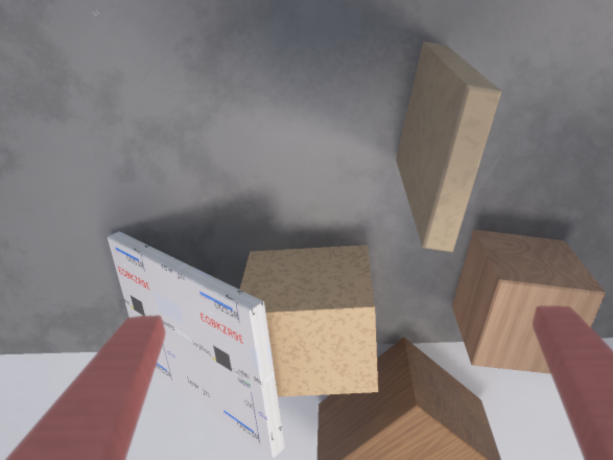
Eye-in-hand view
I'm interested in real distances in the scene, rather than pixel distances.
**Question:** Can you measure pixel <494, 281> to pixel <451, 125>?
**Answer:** 0.089m

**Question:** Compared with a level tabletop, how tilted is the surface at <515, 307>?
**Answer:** 0 deg

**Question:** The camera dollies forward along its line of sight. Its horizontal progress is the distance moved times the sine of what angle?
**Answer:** 28 deg

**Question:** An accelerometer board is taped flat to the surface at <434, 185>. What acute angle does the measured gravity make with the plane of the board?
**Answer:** 1 deg

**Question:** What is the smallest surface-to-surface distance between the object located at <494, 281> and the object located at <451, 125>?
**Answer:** 0.044m

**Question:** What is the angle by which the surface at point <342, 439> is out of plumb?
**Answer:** 0 deg

